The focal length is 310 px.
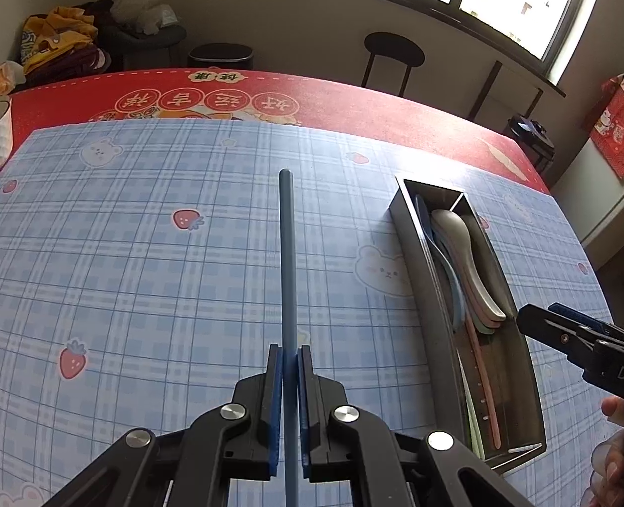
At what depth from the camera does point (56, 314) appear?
0.583 ft

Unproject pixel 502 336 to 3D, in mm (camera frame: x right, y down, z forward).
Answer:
(177, 72, 237)

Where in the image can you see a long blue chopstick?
(287, 251)

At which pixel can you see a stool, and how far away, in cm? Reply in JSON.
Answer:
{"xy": [392, 54], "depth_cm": 99.4}

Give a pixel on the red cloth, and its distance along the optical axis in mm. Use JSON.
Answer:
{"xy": [341, 96], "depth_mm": 490}

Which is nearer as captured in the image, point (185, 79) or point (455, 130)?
point (185, 79)

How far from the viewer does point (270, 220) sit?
280 millimetres

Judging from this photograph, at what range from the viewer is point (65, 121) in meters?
0.32

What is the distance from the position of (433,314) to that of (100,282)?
0.882 ft

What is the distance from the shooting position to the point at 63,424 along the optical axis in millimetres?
133

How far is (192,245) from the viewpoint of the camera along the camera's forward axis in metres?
0.24

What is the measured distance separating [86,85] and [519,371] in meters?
0.76

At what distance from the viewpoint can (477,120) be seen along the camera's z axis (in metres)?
1.31

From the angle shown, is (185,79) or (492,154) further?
(492,154)

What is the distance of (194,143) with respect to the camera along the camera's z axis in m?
0.33

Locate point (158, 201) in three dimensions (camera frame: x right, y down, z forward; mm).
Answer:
(-146, -52, 266)

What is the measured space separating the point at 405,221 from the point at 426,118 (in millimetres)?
354

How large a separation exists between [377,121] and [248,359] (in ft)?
1.35

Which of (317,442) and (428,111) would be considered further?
(428,111)

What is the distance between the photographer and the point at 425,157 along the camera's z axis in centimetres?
42.0

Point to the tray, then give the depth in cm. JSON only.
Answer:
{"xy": [434, 322], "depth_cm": 22.3}
